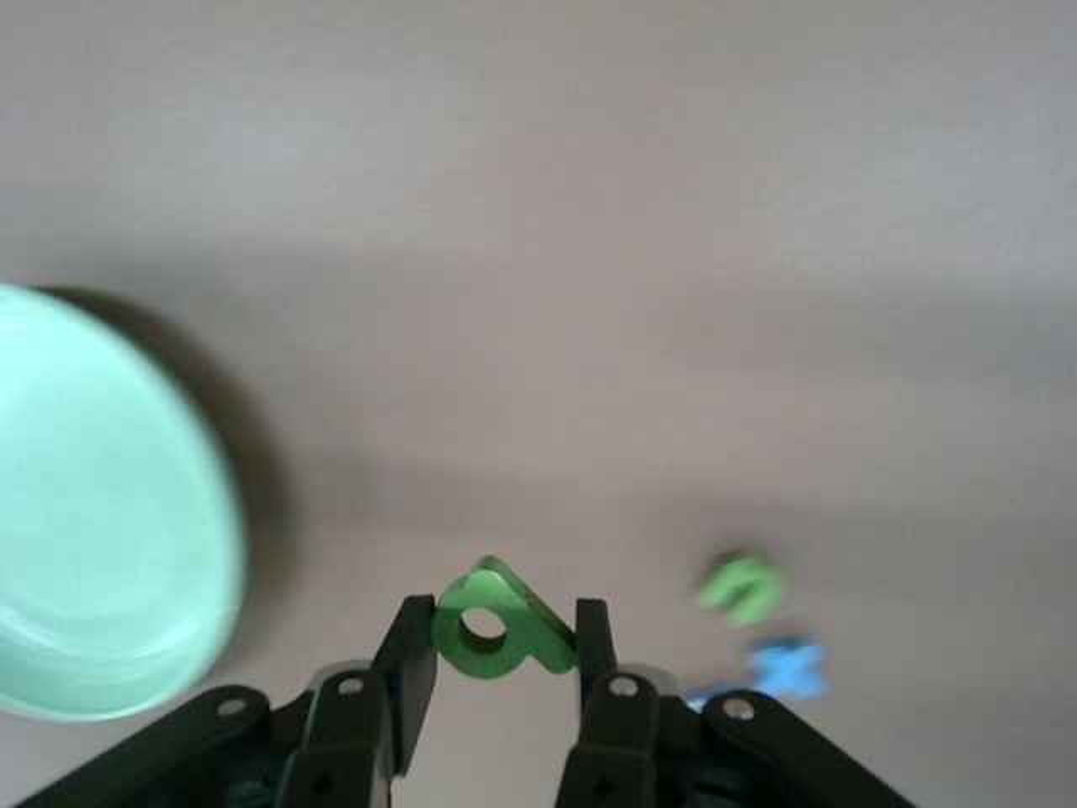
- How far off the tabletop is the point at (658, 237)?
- About 0.0 in.
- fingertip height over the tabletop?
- About 4.2 in.
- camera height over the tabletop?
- About 9.7 in.
